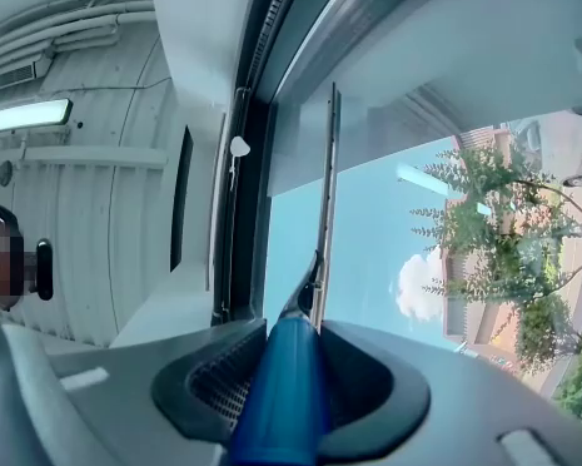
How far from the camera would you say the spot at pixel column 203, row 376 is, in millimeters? 53 mm
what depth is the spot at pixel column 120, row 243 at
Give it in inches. 47.1 in
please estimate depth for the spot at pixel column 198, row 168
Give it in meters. 1.086 m
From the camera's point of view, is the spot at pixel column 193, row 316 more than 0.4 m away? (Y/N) Y
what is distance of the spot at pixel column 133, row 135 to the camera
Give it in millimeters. 1147 mm
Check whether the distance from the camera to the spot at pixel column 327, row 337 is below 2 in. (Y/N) N
